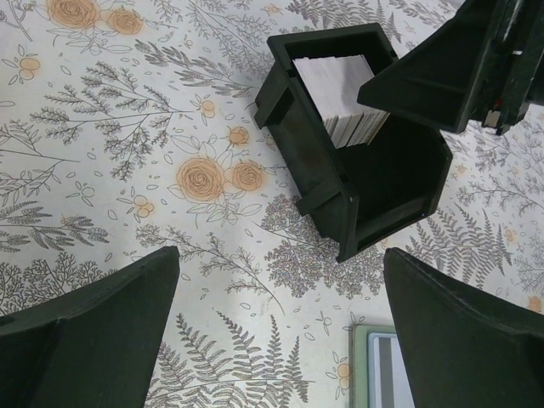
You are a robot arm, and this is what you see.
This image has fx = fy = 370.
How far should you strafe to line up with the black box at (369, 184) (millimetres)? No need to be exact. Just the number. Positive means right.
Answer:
83
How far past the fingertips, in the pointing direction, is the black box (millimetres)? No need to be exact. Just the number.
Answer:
170
